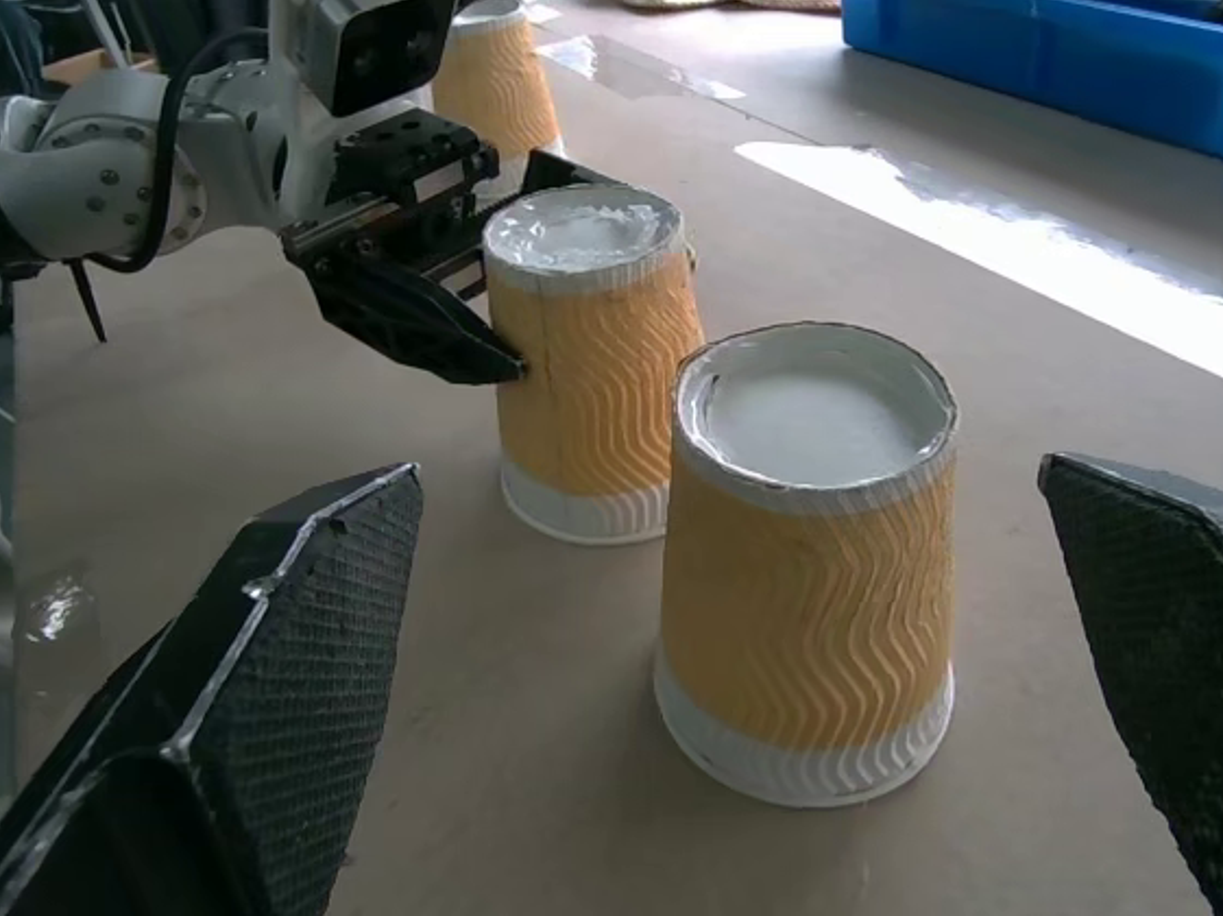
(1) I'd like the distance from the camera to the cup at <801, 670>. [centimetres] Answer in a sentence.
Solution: The cup at <801, 670> sits 16.4 centimetres from the camera.
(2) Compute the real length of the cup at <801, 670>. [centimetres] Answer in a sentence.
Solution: Lengthwise, the cup at <801, 670> comes in at around 10.2 centimetres.
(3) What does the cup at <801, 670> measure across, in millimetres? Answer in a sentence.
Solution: From the image, the width of the cup at <801, 670> is estimated at 56 millimetres.
